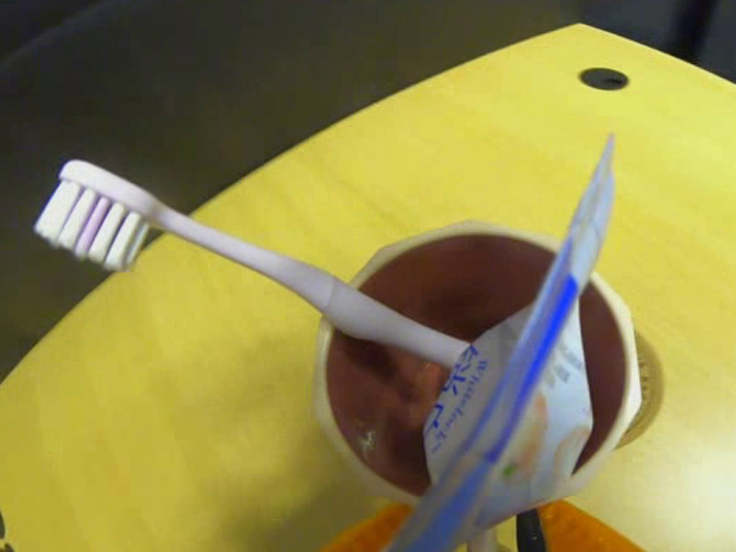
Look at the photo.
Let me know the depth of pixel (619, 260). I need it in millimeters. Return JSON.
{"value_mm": 258}
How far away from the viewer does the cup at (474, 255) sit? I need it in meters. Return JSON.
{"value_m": 0.123}
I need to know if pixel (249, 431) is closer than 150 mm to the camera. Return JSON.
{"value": false}
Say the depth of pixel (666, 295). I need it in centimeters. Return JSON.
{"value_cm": 23.5}
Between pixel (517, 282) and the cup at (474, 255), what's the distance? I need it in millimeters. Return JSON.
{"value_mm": 17}
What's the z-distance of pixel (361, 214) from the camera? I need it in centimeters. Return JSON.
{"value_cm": 33.8}
